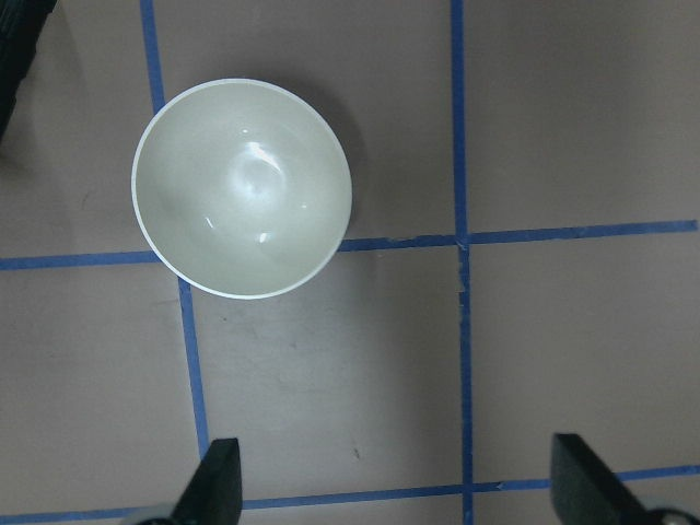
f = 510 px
The bowl near (242,190) width?
Answer: The bowl near (242,190): about 14.9 centimeters.
Could you estimate how far the bowl near (242,190) is from the camera?
Answer: It's 41.5 centimeters away.
